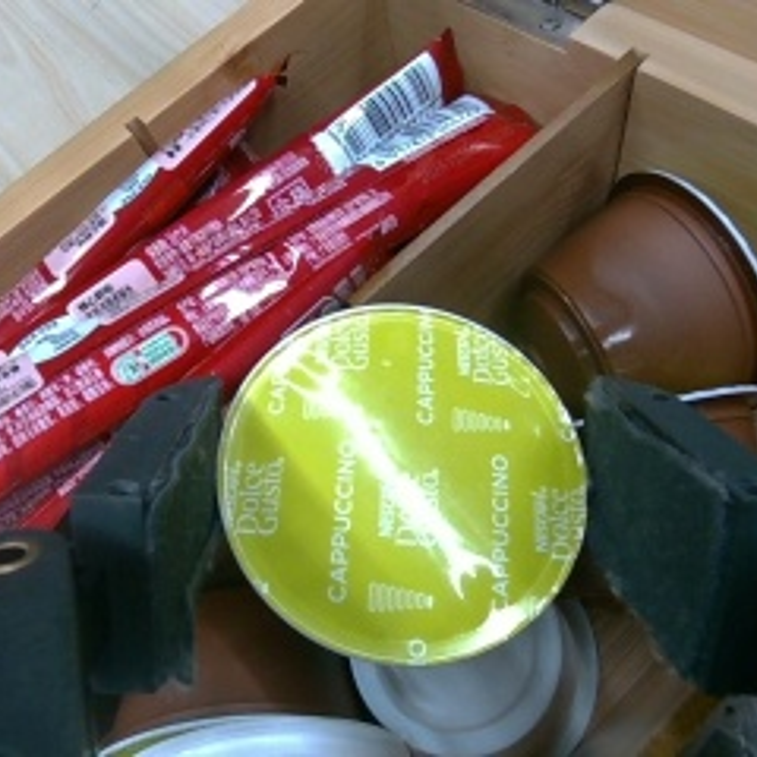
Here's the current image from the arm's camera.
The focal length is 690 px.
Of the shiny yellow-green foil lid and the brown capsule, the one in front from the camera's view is the shiny yellow-green foil lid.
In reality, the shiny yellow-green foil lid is 4.6 centimeters wide.
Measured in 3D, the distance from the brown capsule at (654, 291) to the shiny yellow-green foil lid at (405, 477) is 6.5 centimeters.
